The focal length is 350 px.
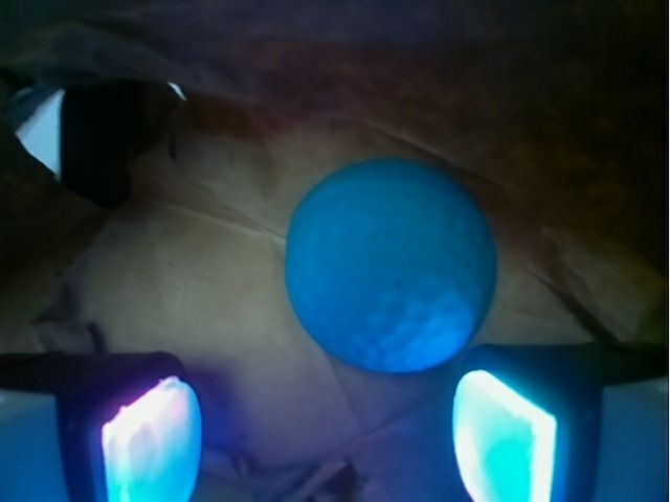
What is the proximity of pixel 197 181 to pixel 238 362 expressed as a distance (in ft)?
0.146

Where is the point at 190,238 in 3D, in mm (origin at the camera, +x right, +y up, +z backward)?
(-32, 4, -85)

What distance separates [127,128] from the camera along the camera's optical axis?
7.9cm

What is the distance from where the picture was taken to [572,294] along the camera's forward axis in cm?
8.0

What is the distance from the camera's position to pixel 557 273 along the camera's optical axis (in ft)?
0.264

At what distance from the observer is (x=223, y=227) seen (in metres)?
0.087

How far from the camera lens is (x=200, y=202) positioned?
86mm

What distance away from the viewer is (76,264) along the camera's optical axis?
0.267 ft

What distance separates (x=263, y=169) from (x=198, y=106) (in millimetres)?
21

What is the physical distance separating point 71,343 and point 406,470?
0.078 metres

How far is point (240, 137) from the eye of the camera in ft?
0.269

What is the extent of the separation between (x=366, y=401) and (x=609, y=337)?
0.199 feet

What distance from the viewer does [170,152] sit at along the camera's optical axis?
0.271 ft

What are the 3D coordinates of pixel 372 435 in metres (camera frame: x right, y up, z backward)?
(0.011, -0.037, -0.070)

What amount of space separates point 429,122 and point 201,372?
0.243 ft

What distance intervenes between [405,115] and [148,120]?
60mm

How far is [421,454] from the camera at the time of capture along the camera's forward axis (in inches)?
2.69

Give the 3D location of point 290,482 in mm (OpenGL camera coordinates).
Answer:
(-5, -44, -65)
